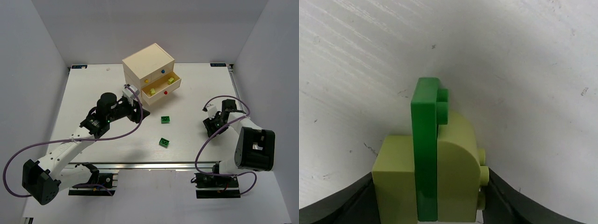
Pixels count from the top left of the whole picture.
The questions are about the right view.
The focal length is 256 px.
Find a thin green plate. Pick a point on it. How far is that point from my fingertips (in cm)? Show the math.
Where the fingertips would meet: at (434, 172), depth ≈ 14.9 cm
Thin green plate: at (427, 133), depth ≈ 10.1 cm
Ahead = object depth - fingertip depth = 10.1 - 14.9 = -4.8 cm
Right of the fingertips ≈ -0.1 cm
Down from the fingertips ≈ -2.1 cm
Distance = sqrt(ahead^2 + right^2 + down^2) = sqrt((-4.8)^2 + (-0.1)^2 + (-2.1)^2) = 5.2 cm
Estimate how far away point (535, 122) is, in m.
0.132
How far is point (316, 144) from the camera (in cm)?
14.2
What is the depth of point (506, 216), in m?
0.086
